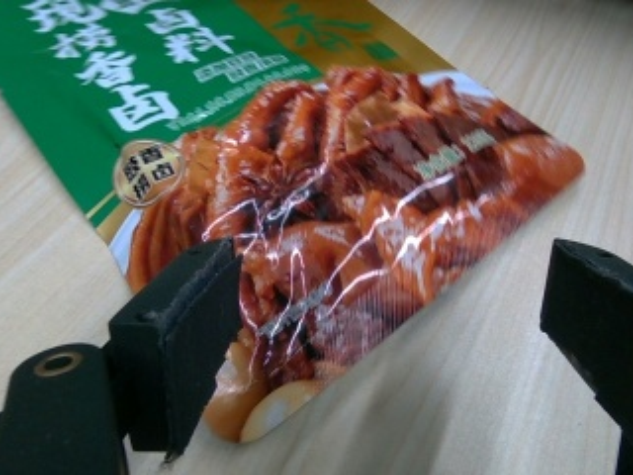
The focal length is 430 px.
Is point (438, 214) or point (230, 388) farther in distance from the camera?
point (438, 214)

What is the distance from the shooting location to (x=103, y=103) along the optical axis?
0.167m

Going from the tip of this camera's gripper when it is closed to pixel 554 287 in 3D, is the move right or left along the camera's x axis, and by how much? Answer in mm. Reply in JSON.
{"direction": "right", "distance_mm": 31}

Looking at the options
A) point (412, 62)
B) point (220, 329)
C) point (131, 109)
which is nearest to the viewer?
point (220, 329)

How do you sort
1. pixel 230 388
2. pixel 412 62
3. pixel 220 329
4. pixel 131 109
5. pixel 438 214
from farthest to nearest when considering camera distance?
pixel 412 62, pixel 131 109, pixel 438 214, pixel 230 388, pixel 220 329

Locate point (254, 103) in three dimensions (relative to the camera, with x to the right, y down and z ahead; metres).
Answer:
(-0.023, -0.050, 0.165)

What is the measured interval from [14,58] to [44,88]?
0.022 metres

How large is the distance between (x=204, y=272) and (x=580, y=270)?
2.84 inches

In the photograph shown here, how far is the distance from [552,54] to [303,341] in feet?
0.628

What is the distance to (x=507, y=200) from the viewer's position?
0.495 ft

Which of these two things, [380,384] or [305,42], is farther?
[305,42]

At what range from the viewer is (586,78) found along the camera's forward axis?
19.9 cm

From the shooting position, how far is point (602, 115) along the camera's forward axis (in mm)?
187

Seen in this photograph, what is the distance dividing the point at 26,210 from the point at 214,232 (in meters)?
0.067

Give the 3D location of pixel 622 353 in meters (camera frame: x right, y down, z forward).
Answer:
(0.052, 0.020, 0.069)

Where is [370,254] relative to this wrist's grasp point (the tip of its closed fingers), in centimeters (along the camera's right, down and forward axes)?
(-0.2, -0.2, 2.3)

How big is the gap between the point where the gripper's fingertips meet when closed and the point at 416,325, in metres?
0.034

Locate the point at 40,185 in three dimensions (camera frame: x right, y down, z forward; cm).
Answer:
(-9.5, -1.8, 15.7)

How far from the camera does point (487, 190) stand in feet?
0.492

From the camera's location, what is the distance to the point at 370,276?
13.4cm

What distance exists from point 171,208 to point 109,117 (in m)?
0.049

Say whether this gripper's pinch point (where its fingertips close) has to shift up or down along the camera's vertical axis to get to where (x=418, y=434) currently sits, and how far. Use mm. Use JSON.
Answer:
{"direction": "down", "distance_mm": 49}

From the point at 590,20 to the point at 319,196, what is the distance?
0.660 ft

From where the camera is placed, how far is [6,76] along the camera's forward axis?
0.578 feet

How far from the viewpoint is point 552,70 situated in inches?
7.90

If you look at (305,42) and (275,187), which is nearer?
(275,187)

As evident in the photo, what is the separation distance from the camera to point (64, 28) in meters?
0.189
